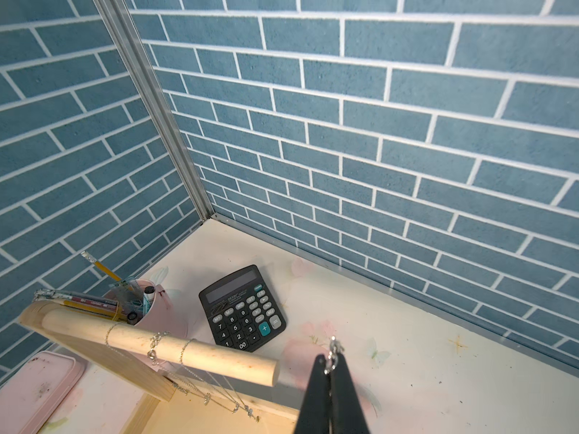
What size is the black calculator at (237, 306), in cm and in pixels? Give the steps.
Actual size ≈ 14.6 cm
Opposite edges: (222, 278), (259, 347)
Size in the image = √((259 - 222)² + (347 - 278)²) = 78 px
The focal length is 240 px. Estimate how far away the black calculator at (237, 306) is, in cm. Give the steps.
Distance = focal length · actual size / size in the image = 240 · 14.6 / 78 = 44.9 cm
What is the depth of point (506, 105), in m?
0.260
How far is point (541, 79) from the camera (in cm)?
23.5
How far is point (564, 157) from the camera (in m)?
0.261
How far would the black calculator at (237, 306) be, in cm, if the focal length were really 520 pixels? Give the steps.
Distance = focal length · actual size / size in the image = 520 · 14.6 / 78 = 97.3 cm
